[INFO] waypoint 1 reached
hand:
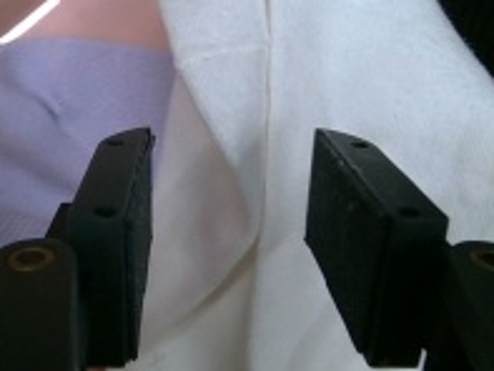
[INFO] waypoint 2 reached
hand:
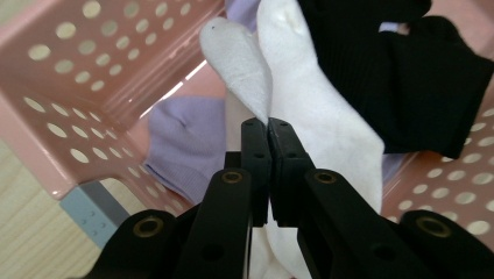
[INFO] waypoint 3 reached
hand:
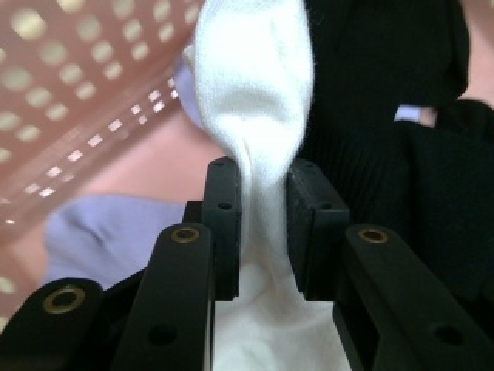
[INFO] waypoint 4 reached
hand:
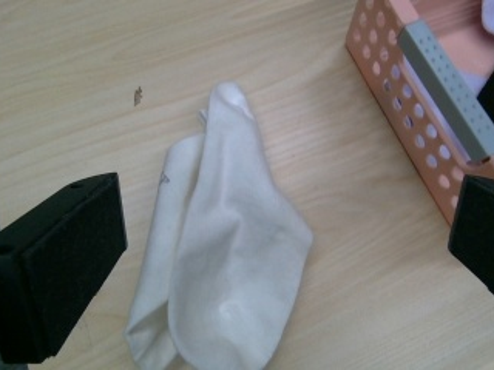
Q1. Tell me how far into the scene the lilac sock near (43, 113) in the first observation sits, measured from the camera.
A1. 137 mm.

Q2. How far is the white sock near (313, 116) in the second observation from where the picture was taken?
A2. 160 mm.

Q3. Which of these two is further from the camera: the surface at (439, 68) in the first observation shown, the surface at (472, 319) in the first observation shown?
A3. The surface at (439, 68) in the first observation shown.

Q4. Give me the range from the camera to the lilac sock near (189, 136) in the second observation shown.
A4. 175 mm.

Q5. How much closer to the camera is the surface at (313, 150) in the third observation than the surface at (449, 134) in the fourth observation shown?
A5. 37 mm.

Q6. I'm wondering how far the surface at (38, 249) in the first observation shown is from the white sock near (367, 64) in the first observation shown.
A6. 84 mm.

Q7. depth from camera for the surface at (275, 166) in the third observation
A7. 106 mm.

